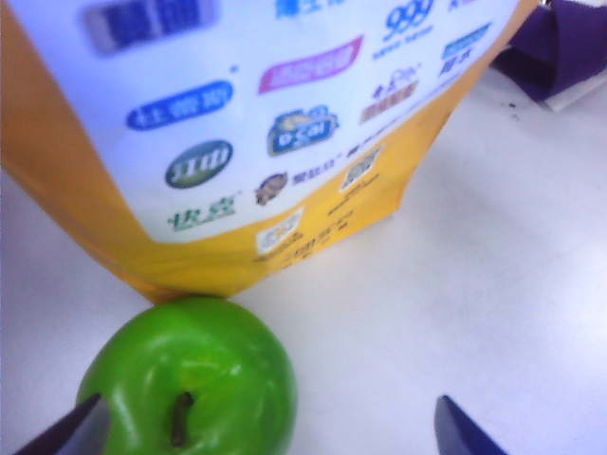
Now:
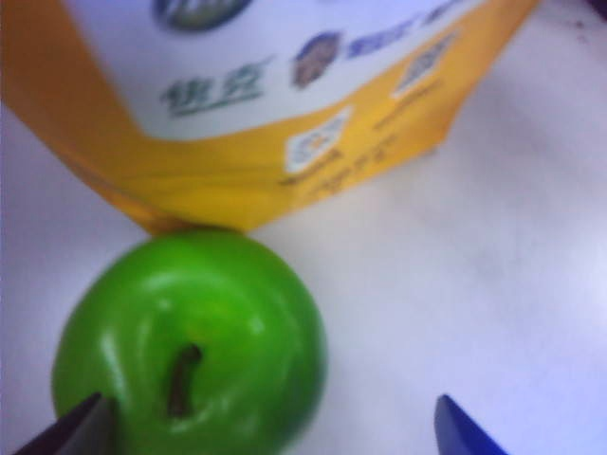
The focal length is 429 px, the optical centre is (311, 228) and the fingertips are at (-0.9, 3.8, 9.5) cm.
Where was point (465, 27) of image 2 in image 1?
[389, 142]
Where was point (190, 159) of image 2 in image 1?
[187, 252]
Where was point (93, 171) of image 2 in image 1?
[115, 263]
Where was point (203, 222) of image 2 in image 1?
[194, 290]
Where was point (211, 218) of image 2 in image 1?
[201, 288]
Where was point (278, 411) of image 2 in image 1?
[258, 439]
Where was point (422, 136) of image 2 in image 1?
[380, 205]
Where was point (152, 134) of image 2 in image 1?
[160, 240]
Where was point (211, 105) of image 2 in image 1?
[201, 221]
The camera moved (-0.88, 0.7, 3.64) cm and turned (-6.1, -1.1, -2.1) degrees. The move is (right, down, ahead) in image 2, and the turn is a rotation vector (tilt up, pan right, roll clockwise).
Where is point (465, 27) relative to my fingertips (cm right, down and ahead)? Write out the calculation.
Same point in image 1: (389, 142)
Lens distortion: small
Corrected for the turn = (389, 142) rotated by (6.1, 1.1, 2.1) degrees = (404, 96)
Shift in y = 96 - 27 = 69 px
Pixels from centre = 96 - 228 = -132 px
Depth = (focal length * move down - pixels from centre * move ahead) / shift = (429 * 0.7 - (-132) * 3.64) / 69 = (300.3 - (-480.48)) / 69 = 780.78 / 69 = 11.3 cm
Right of the camera = (x - centre x) * depth / focal length = (465 - 311) * 11.3 / 429 = 4.1 cm
Down from the camera = (y - centre y) * depth / focal length = (27 - 228) * 11.3 / 429 = -5.3 cm
From the fingertips = (right, down, depth) - fingertips = (4.1, -5.3, 11.3) - (-0.9, 3.8, 9.5) = (5.0, -9.1, 1.8) cm
Between the fingers? no
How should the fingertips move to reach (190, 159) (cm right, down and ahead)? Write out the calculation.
Same point in image 1: (187, 252)
Lens distortion: small
Corrected for the turn = (187, 252) rotated by (6.1, 1.1, 2.1) degrees = (196, 202)
Shift in y = 202 - 159 = 43 px
Pixels from centre = 202 - 228 = -26 px
Depth = (focal length * move down - pixels from centre * move ahead) / shift = (429 * 0.7 - (-26) * 3.64) / 43 = (300.3 - (-94.64)) / 43 = 394.94 / 43 = 9.2 cm
Right of the camera = (x - centre x) * depth / focal length = (190 - 311) * 9.2 / 429 = -2.6 cm
Down from the camera = (y - centre y) * depth / focal length = (159 - 228) * 9.2 / 429 = -1.5 cm
From the fingertips = (right, down, depth) - fingertips = (-2.6, -1.5, 9.2) - (-0.9, 3.8, 9.5) = (-1.7, -5.3, -0.3) cm
Between the fingers? no
